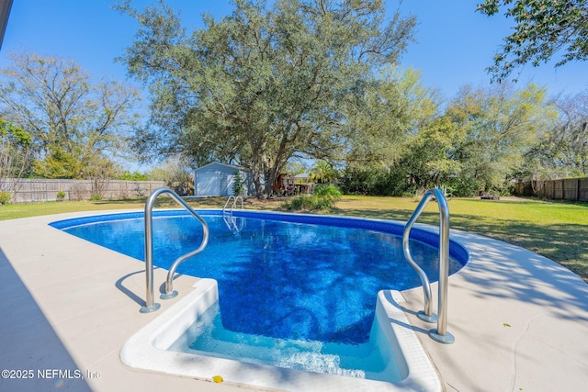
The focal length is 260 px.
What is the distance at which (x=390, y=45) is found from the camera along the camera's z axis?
13.5 metres

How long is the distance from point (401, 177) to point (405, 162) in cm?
141

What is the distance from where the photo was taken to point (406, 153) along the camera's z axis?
19359 millimetres

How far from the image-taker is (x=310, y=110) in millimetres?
10398

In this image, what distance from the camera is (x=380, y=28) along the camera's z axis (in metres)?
13.1

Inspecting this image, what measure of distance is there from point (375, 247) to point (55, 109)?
2670 cm

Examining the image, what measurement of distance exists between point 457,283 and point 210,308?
2.64 m

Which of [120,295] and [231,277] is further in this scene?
[231,277]

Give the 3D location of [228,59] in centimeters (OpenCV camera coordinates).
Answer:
(-293, -610, 1160)

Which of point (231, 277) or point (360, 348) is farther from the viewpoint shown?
point (231, 277)

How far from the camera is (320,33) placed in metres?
9.95

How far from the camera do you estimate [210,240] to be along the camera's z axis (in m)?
6.39

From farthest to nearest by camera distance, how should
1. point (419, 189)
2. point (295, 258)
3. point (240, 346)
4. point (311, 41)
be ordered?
point (419, 189) > point (311, 41) > point (295, 258) > point (240, 346)

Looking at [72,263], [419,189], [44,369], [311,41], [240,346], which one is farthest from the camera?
[419,189]

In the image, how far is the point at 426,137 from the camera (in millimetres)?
18500

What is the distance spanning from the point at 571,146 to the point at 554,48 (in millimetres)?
20621

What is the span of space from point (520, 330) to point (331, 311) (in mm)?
1671

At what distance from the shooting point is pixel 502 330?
6.26 ft

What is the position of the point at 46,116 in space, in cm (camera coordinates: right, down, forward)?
(-1959, -632, 2059)

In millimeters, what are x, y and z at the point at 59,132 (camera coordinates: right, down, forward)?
(-18898, -5104, 20953)

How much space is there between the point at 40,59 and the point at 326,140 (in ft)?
73.7

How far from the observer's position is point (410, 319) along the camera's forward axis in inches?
80.0

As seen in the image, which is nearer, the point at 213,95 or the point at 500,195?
the point at 213,95
